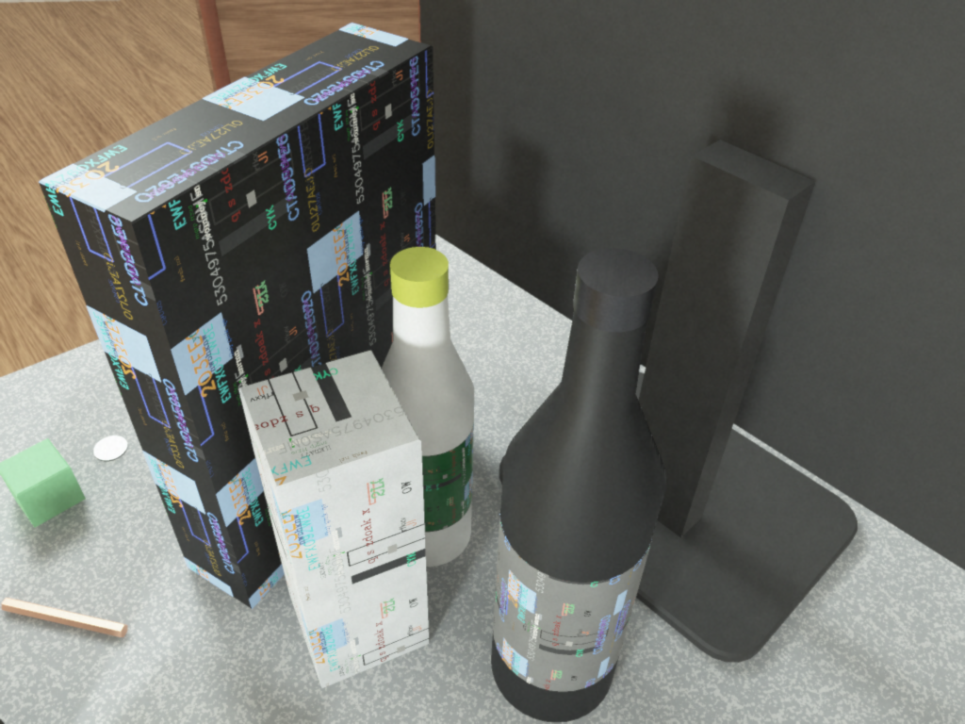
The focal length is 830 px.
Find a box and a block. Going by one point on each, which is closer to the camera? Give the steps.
Box: pixel (344, 510), depth ≈ 40.1 cm
Block: pixel (41, 482), depth ≈ 56.4 cm
Depths: 40.1 < 56.4
Closer to the camera: box
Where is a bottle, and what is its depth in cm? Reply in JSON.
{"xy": [433, 397], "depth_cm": 46.4}
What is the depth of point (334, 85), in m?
0.431
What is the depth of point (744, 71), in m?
0.405
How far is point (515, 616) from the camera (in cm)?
43.2
